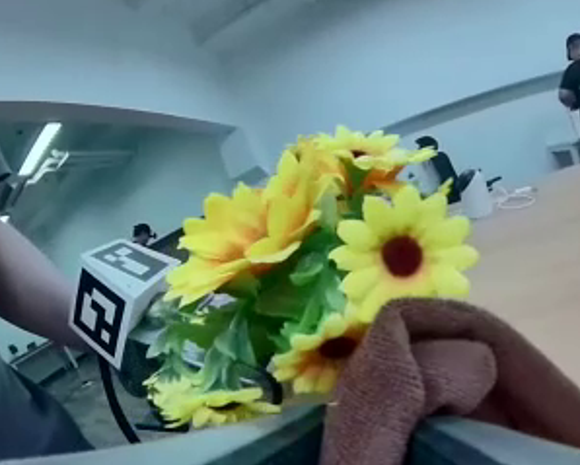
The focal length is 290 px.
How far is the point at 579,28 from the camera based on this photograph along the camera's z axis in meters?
1.682

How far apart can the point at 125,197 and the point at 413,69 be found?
13.537 feet

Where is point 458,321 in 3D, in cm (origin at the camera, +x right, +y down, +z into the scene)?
(5.4, 2.9, 8.2)

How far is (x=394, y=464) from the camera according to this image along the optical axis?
6.8cm

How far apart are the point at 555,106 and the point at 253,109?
3167mm

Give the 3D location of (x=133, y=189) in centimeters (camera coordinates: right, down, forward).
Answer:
(-230.3, -63.7, 427.5)

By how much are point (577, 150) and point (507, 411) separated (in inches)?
116.59

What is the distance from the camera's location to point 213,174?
3.654 meters

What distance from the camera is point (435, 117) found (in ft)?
8.413

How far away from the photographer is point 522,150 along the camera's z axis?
225.2 cm

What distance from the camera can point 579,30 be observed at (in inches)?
66.40

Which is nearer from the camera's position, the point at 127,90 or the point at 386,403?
the point at 386,403

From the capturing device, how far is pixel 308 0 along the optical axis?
2.704 meters

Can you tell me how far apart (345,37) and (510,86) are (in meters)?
1.713

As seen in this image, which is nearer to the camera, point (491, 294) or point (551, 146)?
point (491, 294)

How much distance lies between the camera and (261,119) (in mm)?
3276

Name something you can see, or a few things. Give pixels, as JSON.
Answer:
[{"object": "brown cloth", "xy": [419, 362]}]

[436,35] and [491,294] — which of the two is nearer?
[491,294]
